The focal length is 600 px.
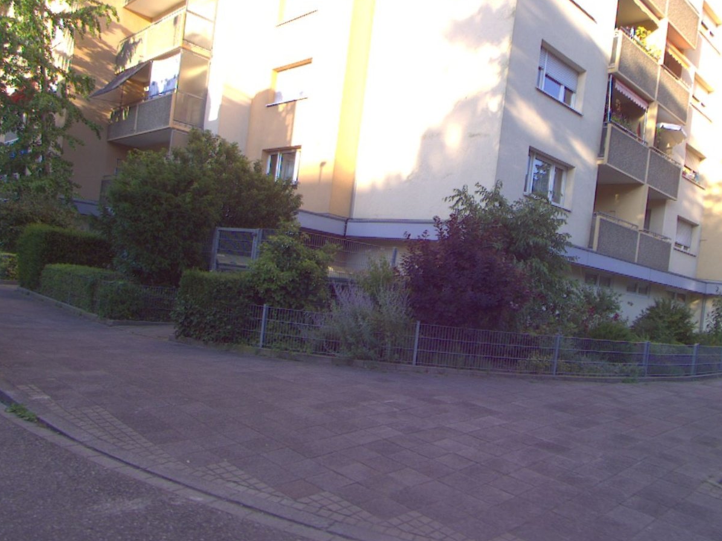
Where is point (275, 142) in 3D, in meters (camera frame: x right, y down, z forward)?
(-2.85, -4.22, 21.02)

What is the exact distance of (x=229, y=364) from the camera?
8743 millimetres

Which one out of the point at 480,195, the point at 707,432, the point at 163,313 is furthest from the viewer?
the point at 480,195

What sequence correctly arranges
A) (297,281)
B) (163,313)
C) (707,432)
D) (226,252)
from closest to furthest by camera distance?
1. (707,432)
2. (297,281)
3. (163,313)
4. (226,252)

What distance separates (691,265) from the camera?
23626 millimetres

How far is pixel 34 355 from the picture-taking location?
812 centimetres

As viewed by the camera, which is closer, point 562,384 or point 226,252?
point 562,384

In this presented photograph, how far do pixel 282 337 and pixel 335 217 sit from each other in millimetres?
8910

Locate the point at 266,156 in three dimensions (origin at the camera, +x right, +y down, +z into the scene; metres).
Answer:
(-3.28, -3.87, 21.79)

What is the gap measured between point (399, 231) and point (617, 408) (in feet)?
29.5

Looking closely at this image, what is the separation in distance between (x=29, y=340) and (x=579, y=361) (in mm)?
9365

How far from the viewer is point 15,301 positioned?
14691 millimetres

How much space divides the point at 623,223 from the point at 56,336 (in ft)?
56.5

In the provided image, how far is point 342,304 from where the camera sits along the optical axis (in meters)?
9.49

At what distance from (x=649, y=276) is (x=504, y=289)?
40.2ft

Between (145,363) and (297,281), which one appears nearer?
(145,363)

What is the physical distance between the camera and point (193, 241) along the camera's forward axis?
490 inches

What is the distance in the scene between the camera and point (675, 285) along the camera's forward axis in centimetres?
2095

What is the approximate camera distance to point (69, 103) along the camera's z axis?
23.7 meters

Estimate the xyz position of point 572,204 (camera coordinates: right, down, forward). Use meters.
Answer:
(6.26, -1.87, 17.17)

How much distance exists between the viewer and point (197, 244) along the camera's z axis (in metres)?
12.4

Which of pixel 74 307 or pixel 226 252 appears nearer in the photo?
pixel 74 307

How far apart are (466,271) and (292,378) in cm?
364
